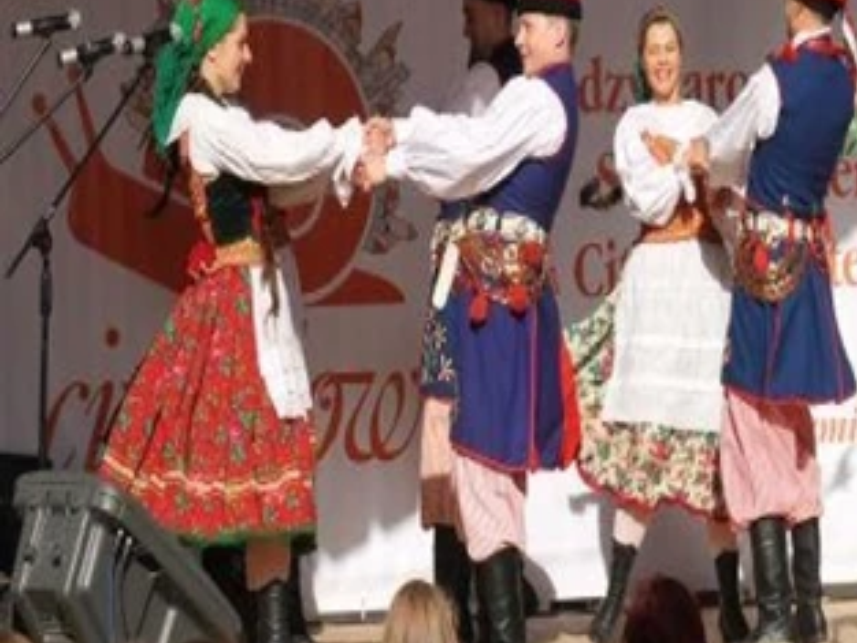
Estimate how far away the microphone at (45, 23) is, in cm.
1009.4
